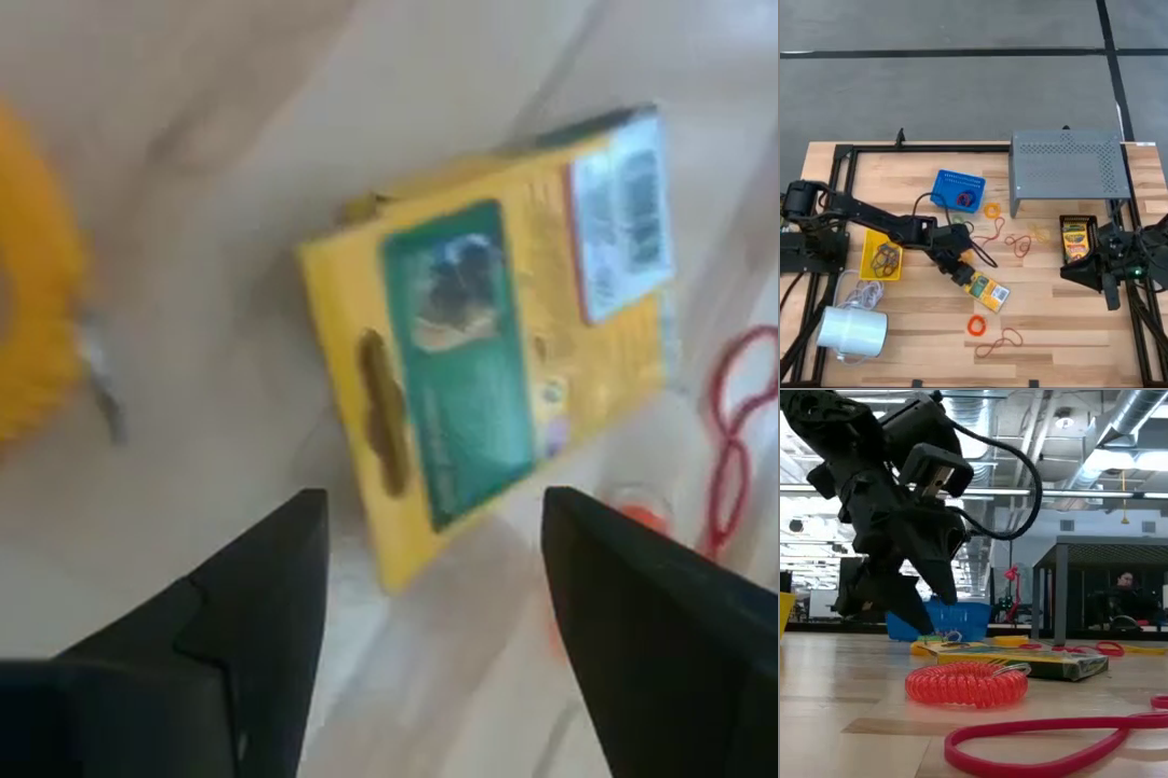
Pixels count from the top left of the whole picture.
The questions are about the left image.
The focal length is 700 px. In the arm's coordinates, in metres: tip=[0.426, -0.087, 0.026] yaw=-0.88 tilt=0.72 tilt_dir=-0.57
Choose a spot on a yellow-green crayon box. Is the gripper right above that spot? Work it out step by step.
Yellow-green crayon box: at (495, 379)
Going straight down, the gripper lands at: (360, 488)
Offset right in the image ≈ 0.036 m
Offset up in the image ≈ 0.017 m
Image right, in the arm's axes = (cos(yaw), sin(yaw)) = (cos(-0.88), sin(-0.88)) = (0.637, -0.771)
Image up, in the arm's axes = (-sin(yaw), cos(yaw)) = (0.771, 0.637)
Move = offset right · image right + offset up · image up = 0.036 · (0.637, -0.771) + 0.017 · (0.771, 0.637) = (0.036, -0.017) m
New position = tip + move = (0.426, -0.087) + (0.036, -0.017) = (0.462, -0.104) m
Length of the move = √(0.036² + (-0.017)²) = 0.040 m
Lined up (within 0.02 m)? 0.040 ≥ 0.02, so no
